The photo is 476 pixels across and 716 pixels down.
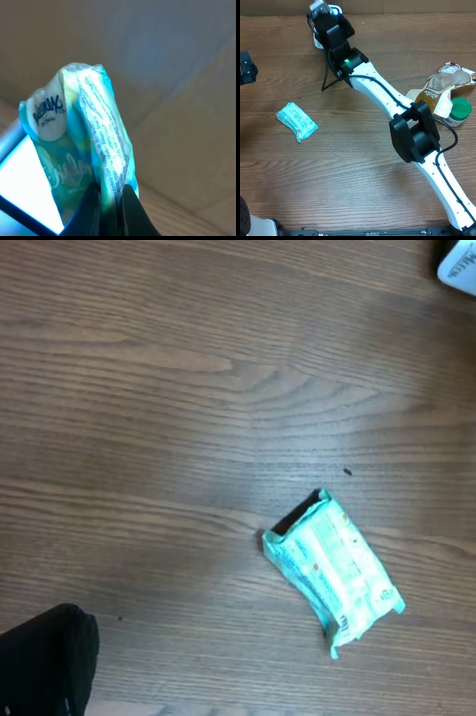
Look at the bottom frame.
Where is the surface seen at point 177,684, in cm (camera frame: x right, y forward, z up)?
(-4.7, 35.4, -16.6)

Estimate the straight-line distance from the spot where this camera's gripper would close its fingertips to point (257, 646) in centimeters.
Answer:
28.4

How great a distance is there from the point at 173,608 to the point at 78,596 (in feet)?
0.238

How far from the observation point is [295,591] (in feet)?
1.180

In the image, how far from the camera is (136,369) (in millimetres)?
355

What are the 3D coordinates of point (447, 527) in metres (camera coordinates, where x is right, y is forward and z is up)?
(0.191, 0.369, -0.045)

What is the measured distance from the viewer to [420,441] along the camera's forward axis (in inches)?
14.50

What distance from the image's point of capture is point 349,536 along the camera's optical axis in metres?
0.337

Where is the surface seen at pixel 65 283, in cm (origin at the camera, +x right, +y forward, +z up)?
(-13.2, 35.3, 15.1)

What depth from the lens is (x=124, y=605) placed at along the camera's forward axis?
0.352 m

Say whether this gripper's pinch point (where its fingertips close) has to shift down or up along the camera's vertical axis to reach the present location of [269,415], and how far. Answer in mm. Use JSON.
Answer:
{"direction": "up", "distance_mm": 87}

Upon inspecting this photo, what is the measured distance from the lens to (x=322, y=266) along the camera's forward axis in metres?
0.366

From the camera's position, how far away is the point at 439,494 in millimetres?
369

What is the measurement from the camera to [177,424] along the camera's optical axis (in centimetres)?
35.6

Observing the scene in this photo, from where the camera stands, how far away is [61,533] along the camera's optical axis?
350 mm

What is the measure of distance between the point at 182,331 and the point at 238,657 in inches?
10.65

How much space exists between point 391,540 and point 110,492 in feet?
0.780

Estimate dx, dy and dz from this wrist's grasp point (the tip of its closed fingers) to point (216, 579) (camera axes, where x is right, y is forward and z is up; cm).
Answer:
(-2.9, 26.2, -4.9)

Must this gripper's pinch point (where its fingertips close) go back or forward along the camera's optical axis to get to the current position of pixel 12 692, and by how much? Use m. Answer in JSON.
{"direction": "back", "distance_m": 0.017}

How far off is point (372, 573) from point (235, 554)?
113 mm

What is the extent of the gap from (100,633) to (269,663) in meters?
0.138

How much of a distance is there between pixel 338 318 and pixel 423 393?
10.2 centimetres
